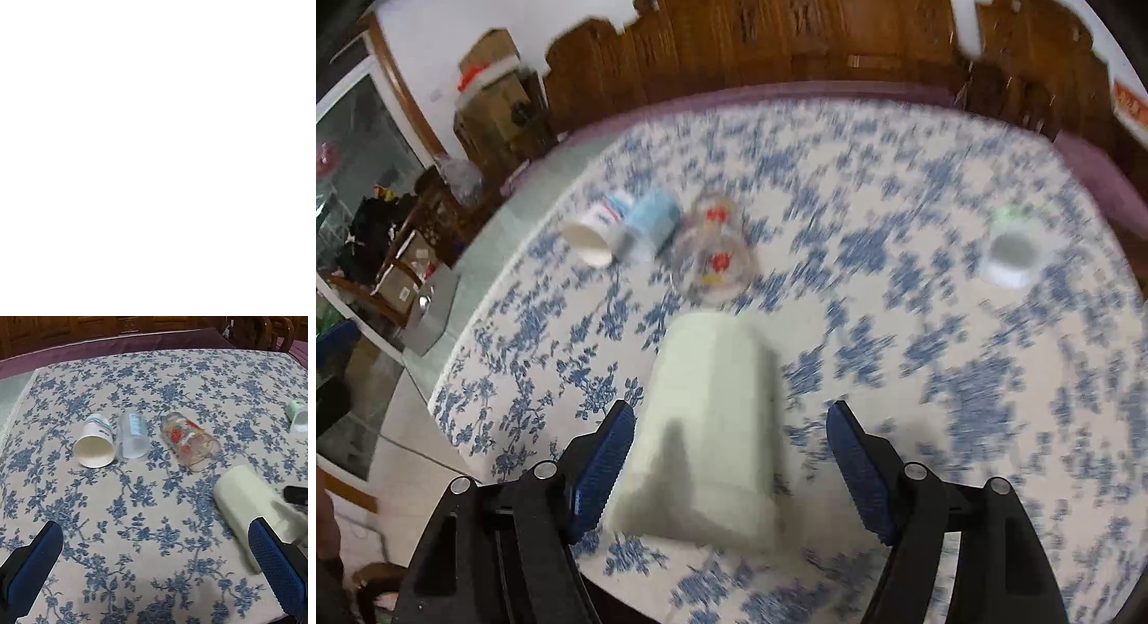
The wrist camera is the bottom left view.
- Guess the length of the frosted plastic cup at (133, 438). Report lengths in mm. Return JSON.
- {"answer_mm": 86}
- Which sits further from the lens, the blue-flowered tablecloth at (142, 539) or the small white-and-green cup at (301, 417)? Return JSON.
- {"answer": "small white-and-green cup"}
- Determine whether the frosted plastic cup at (133, 438) is wider than 30 mm. Return JSON.
- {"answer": true}
- dist the blue-flowered tablecloth at (142, 539) to the white paper cup at (97, 447) in mm? Return JSON.
- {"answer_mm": 168}
- Find the distance between the pale green cup at (260, 505) and the camera. Report lengths in mm. Return JSON.
- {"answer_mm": 256}
